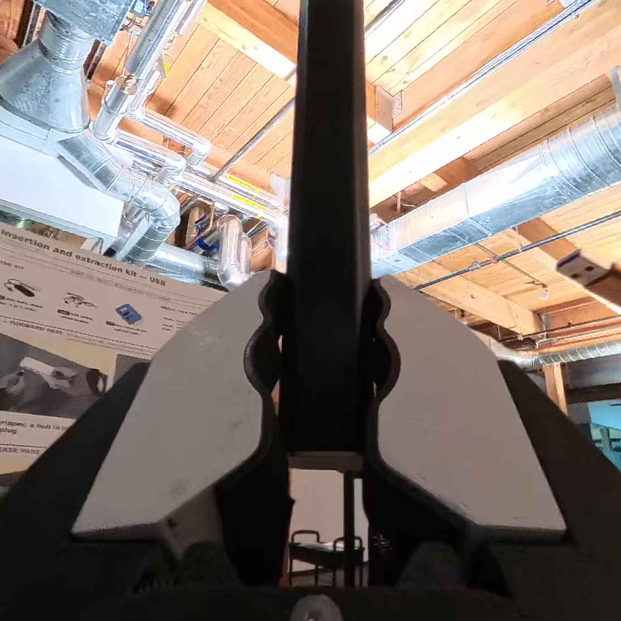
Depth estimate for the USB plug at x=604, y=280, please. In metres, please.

I'd estimate 0.146 m.

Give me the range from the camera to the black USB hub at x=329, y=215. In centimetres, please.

It's about 12.8 cm away.

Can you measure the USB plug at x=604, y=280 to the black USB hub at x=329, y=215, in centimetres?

approx 9.6 cm

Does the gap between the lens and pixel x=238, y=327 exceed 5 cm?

Yes

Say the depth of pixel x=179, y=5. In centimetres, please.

I'd estimate 182.5 cm.

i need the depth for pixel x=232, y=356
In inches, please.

That's 3.7 in.

